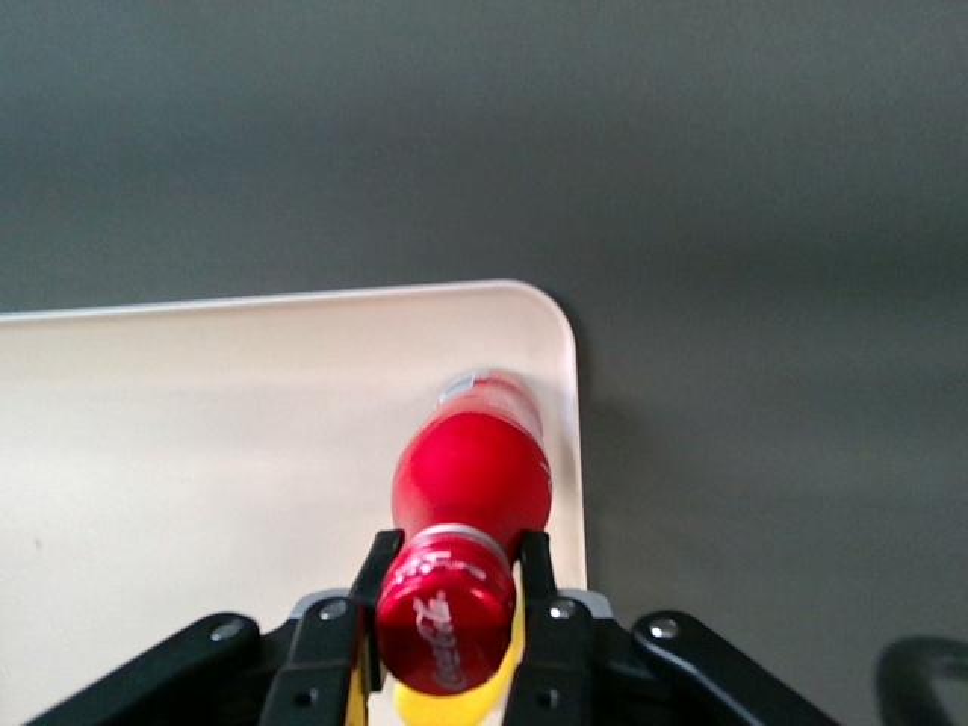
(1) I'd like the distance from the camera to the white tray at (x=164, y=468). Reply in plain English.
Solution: That's 30 cm.
